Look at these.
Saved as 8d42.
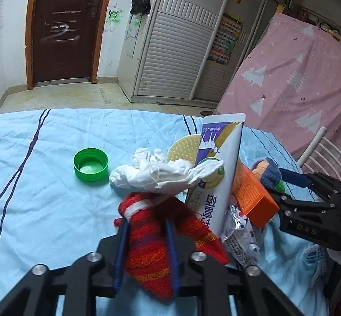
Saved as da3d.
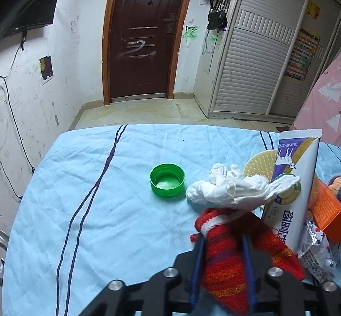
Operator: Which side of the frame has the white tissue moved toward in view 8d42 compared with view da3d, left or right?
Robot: left
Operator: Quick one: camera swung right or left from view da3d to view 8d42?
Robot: right
